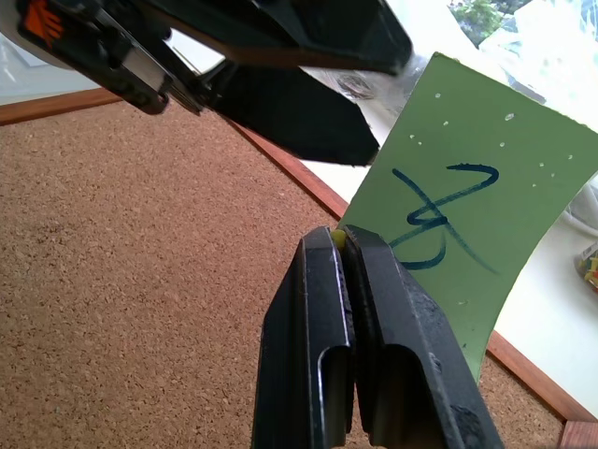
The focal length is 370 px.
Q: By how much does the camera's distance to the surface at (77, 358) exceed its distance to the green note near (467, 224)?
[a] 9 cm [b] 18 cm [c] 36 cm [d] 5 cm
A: d
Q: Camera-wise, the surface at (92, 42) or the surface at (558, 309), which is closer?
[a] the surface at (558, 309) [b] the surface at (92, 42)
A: b
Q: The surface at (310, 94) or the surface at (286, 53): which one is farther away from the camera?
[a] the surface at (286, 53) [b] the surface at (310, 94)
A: b
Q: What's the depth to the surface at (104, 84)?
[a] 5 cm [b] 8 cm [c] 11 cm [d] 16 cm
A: c
